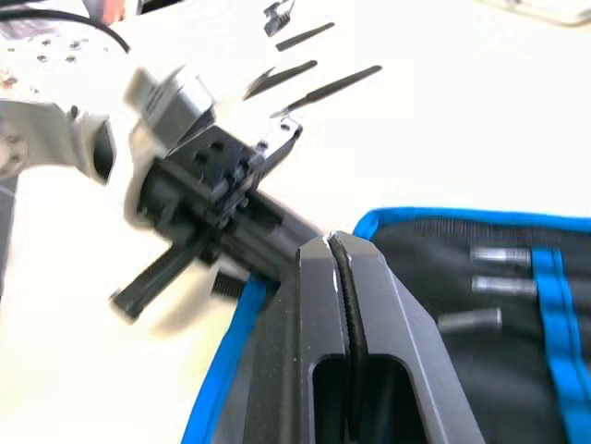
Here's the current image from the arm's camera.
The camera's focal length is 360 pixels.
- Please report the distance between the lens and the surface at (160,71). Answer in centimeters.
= 13.8
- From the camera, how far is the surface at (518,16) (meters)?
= 0.336
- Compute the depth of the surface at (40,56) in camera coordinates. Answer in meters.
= 0.153
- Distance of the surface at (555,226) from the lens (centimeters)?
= 16.8
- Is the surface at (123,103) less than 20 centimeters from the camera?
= Yes.
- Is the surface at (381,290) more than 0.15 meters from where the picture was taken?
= No.
